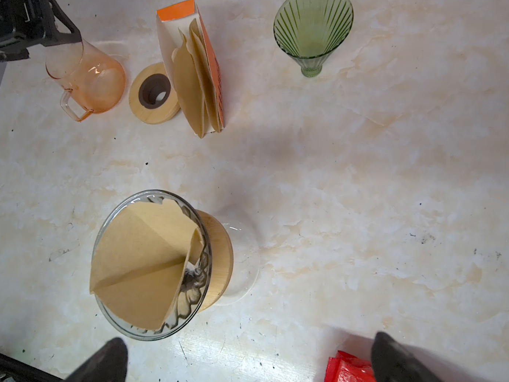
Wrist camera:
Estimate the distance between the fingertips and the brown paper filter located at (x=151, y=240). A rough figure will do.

~17 cm

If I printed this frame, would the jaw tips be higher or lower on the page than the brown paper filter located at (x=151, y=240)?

lower

